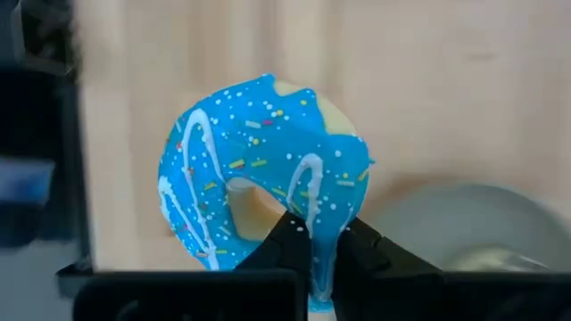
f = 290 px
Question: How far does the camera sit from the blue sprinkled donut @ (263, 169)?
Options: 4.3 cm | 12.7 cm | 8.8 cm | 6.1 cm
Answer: 8.8 cm

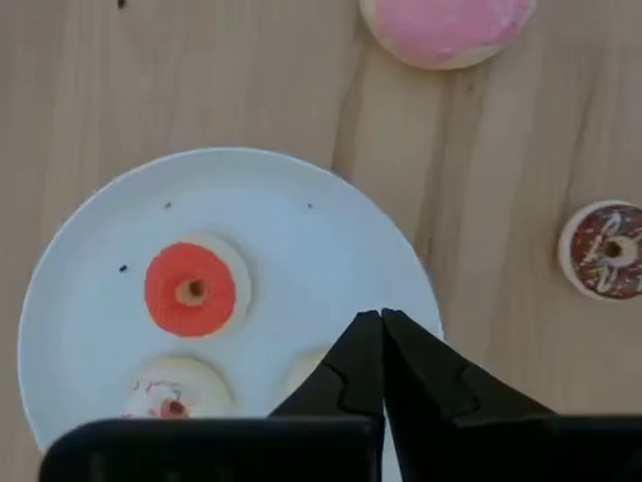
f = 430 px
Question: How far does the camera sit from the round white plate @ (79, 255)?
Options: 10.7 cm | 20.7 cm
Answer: 20.7 cm

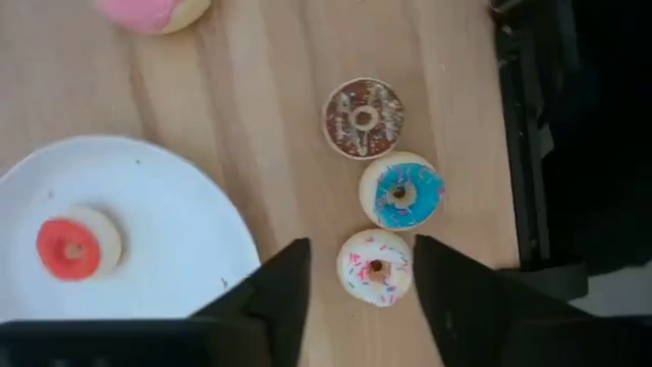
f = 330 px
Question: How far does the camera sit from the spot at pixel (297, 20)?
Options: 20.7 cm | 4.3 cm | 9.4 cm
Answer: 20.7 cm

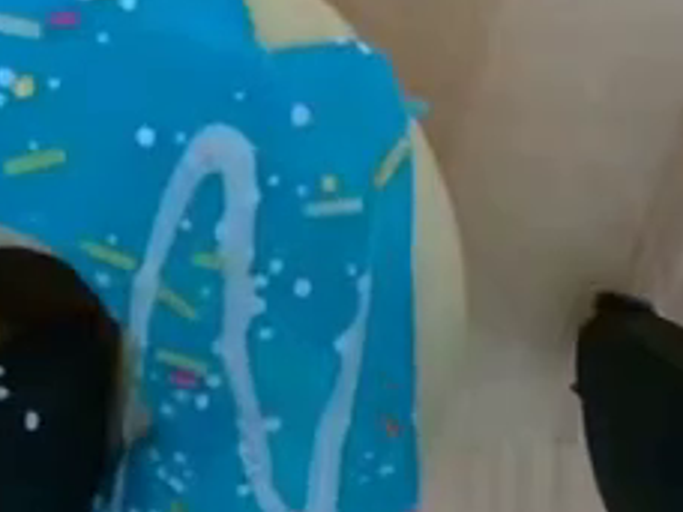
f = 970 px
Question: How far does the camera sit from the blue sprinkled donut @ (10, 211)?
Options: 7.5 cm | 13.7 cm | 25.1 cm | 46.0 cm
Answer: 7.5 cm

